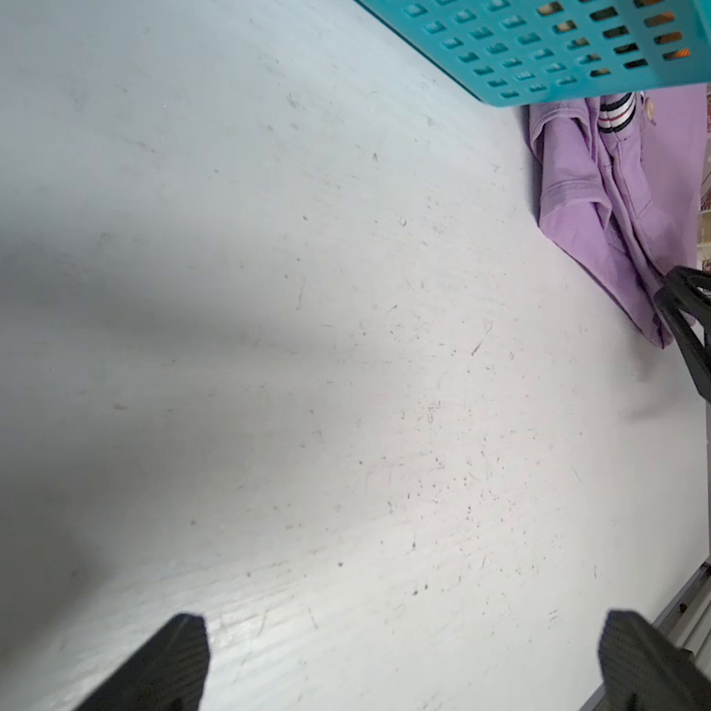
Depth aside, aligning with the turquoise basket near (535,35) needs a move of 4.5 cm right and 11.4 cm up.
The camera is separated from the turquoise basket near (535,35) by 16.4 cm.
